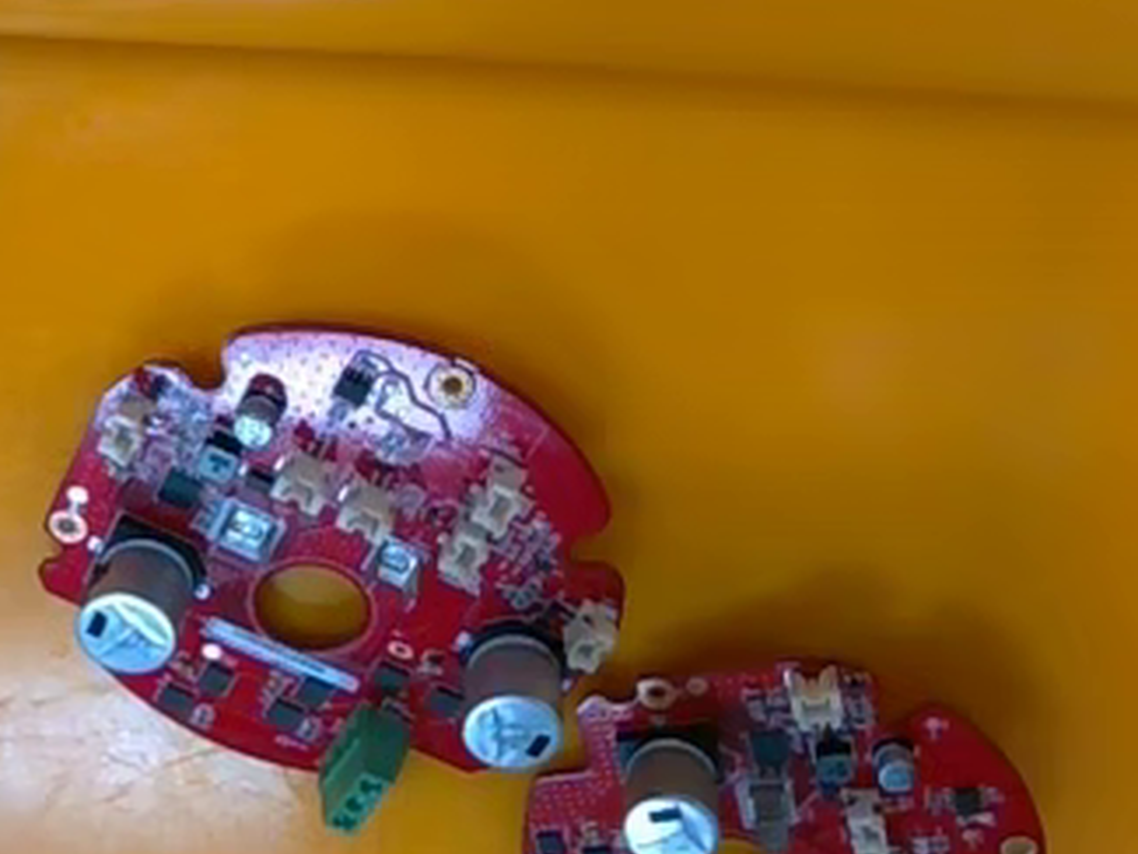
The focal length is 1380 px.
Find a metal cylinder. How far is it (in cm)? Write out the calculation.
Position in the image: (667, 803)
Edge pixels: (625, 805), (716, 805)
Apparent span = 716 - 625 = 91 px
Physical span ≈ 1.5 cm
Depth = focal length × physical span / apparent span = 1380 × 1.5 / 91 = 22.7 cm
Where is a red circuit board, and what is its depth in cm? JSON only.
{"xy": [439, 498], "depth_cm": 21.7}
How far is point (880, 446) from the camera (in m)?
0.228
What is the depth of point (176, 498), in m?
0.221
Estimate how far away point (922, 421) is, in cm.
22.7
